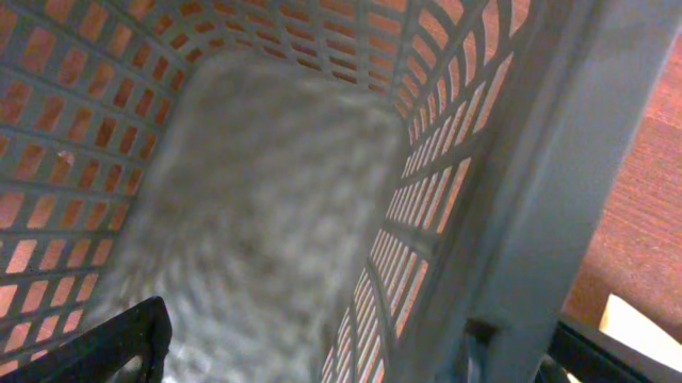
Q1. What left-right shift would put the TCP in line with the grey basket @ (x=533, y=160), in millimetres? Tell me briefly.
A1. 40mm to the right, roughly.

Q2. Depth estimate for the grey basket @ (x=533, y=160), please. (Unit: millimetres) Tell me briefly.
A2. 70mm or so.

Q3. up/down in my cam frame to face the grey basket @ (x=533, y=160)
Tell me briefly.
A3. The gripper should go up.

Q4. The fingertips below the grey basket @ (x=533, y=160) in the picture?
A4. Yes.

